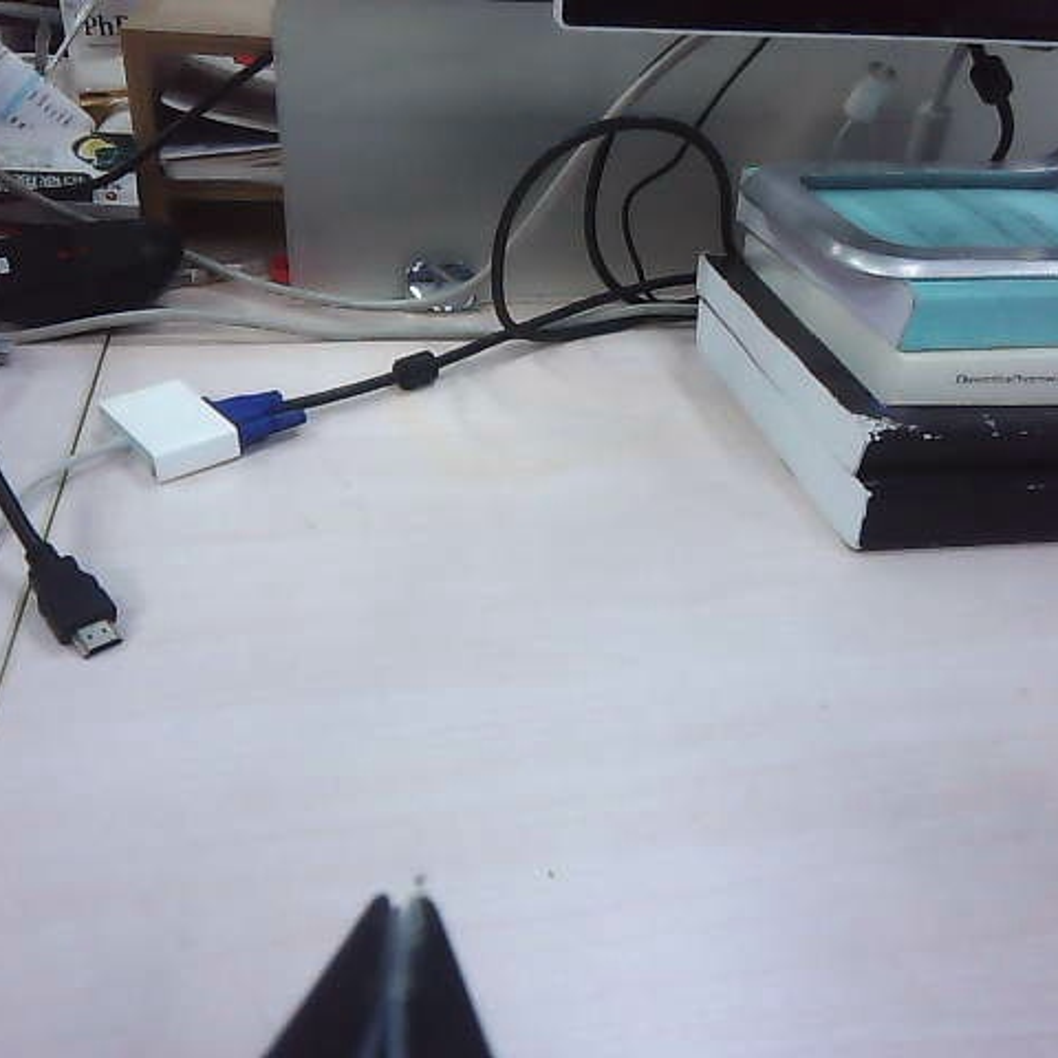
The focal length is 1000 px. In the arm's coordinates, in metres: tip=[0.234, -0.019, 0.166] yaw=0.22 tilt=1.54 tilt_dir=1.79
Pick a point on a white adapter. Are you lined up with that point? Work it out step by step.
White adapter: pixel (173, 428)
Spot straight below the gripper: below the image
Gap right in the image ≈ -0.127 m
Gap up in the image ≈ 0.319 m
Image right, in the arm's axes = (cos(yaw), sin(yaw)) = (cos(0.22), sin(0.22)) = (0.976, 0.218)
Image up, in the arm's axes = (-sin(yaw), cos(yaw)) = (-0.218, 0.976)
Move = gap right * image right + gap up * image up = -0.127 * (0.976, 0.218) + 0.319 * (-0.218, 0.976) = (-0.193, 0.284) m
Goal = tip + move = (0.234, -0.019) + (-0.193, 0.284) = (0.041, 0.265) m
Distance to move = sqrt((-0.193)^2 + 0.284^2) = 0.343 m
Lined up (within 0.02 m)? 0.343 >= 0.02, so no
